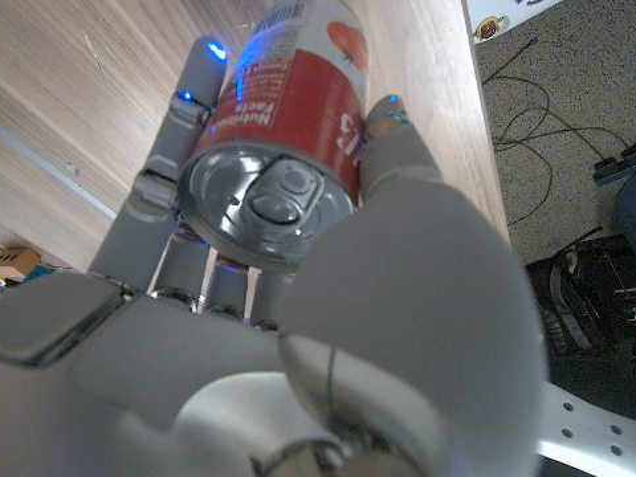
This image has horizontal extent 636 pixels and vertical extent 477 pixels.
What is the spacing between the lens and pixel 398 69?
0.238 metres

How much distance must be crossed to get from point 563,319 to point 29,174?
2101 millimetres

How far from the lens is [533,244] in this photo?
160.8cm

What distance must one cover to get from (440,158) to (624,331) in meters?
1.740

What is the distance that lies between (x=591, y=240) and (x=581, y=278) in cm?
17.1

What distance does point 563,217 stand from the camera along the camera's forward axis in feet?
4.798

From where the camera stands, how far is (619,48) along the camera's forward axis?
0.976 meters

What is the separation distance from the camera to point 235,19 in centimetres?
21.8

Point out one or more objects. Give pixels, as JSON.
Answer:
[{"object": "can", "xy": [292, 113]}]

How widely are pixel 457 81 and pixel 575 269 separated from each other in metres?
1.739

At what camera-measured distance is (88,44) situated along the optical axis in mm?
235

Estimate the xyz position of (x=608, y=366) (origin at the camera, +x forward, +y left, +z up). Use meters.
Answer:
(1.523, -1.304, -0.541)

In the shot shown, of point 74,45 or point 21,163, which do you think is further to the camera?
point 21,163

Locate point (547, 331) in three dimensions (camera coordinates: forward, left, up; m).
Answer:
(1.688, -1.168, -0.449)

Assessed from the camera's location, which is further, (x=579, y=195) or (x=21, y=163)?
(x=579, y=195)

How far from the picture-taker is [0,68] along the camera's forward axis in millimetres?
255

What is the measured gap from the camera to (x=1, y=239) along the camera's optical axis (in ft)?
1.926

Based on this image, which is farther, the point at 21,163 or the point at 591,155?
the point at 591,155
